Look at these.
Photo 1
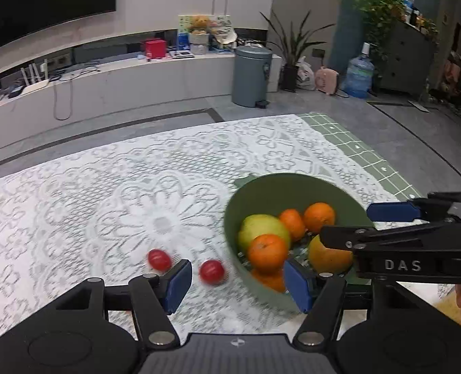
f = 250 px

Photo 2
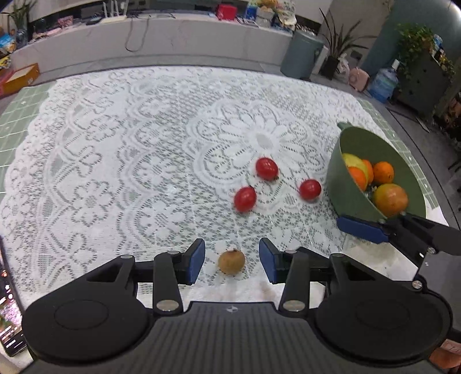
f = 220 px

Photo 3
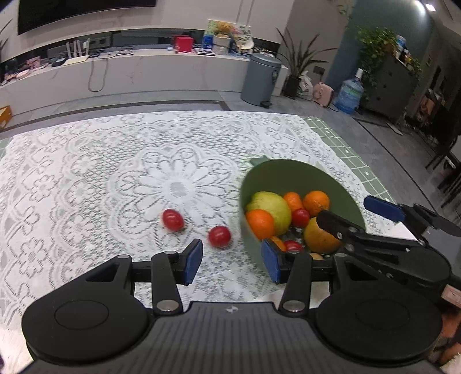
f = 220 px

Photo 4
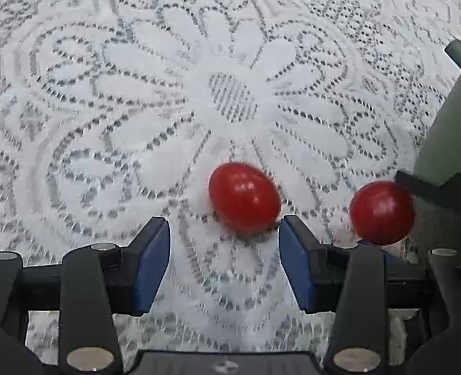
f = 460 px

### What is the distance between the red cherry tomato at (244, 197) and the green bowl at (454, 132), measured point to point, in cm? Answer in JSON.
{"answer_cm": 10}

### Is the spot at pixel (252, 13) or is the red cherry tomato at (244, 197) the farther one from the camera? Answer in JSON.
{"answer": "spot at pixel (252, 13)"}

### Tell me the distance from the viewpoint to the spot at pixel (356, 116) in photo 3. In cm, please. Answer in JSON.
{"answer_cm": 218}

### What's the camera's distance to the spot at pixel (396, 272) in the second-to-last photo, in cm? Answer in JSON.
{"answer_cm": 10}

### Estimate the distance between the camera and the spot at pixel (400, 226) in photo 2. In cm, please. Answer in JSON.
{"answer_cm": 14}

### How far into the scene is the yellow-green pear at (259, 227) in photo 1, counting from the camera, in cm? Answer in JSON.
{"answer_cm": 31}

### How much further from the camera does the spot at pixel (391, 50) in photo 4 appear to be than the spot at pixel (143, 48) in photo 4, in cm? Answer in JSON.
{"answer_cm": 10}

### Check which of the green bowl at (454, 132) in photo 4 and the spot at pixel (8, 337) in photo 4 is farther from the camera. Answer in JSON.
{"answer": "green bowl at (454, 132) in photo 4"}

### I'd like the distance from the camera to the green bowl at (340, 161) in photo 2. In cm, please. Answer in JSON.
{"answer_cm": 25}

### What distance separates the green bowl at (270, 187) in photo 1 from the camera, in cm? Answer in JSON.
{"answer_cm": 35}

